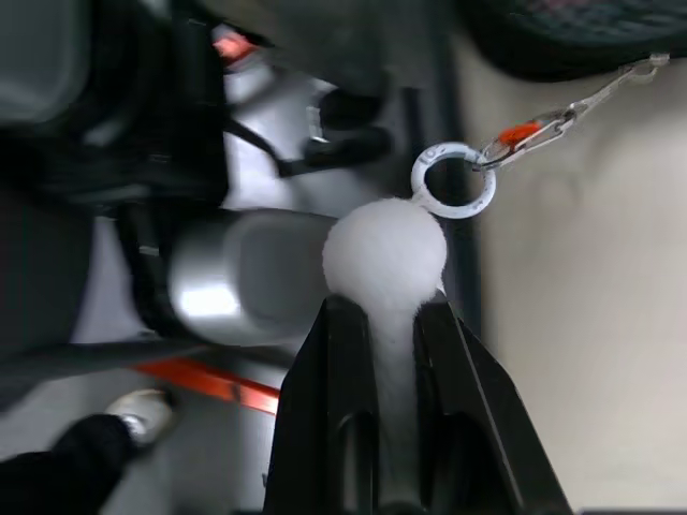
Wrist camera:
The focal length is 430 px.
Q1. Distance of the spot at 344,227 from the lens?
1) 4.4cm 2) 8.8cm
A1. 2) 8.8cm

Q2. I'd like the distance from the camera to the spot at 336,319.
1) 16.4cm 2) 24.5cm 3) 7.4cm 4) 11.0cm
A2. 3) 7.4cm

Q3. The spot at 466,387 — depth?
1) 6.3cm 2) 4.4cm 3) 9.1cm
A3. 1) 6.3cm

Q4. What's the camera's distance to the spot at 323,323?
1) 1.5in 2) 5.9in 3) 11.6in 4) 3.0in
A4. 4) 3.0in

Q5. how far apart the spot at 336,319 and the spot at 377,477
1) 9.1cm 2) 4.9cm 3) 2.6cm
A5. 3) 2.6cm

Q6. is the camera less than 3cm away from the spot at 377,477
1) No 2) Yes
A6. 1) No

